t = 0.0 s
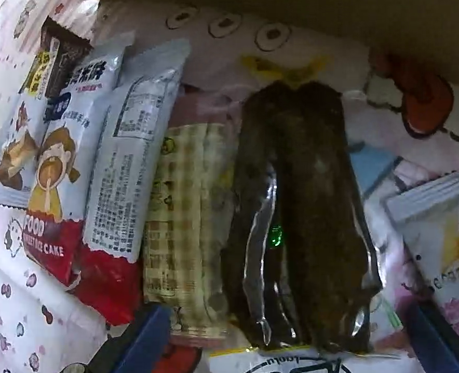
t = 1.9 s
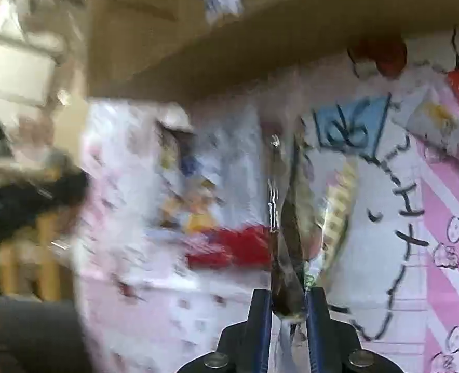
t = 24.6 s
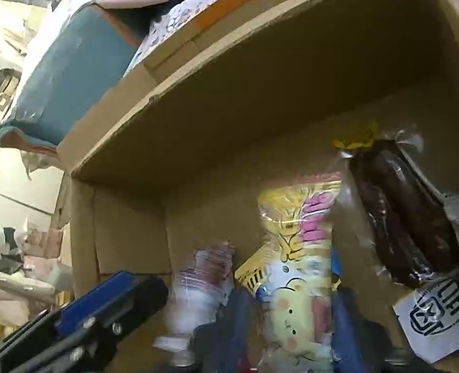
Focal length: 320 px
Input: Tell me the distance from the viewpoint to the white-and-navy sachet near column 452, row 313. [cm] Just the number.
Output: 13.5
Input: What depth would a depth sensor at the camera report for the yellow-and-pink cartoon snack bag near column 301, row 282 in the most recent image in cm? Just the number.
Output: 11.2
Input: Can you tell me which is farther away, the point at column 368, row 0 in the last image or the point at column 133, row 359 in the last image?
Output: point at column 133, row 359 in the last image
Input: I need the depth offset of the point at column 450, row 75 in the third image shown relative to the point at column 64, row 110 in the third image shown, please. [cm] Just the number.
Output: -42.5
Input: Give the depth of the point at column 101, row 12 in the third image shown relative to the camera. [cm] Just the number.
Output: 73.3
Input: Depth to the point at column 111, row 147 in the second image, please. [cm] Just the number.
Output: 34.1
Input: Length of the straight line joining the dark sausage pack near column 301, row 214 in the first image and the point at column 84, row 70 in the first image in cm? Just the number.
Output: 11.2
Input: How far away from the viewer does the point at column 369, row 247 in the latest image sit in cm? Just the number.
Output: 17.9
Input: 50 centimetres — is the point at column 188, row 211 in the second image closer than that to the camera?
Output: Yep.
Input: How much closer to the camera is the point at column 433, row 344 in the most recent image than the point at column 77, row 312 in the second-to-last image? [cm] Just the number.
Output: 22.1
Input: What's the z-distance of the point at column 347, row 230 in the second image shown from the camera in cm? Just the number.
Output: 16.6
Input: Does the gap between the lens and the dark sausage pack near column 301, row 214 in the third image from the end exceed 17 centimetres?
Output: Nope.
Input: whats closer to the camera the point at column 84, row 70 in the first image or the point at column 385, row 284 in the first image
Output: point at column 385, row 284 in the first image
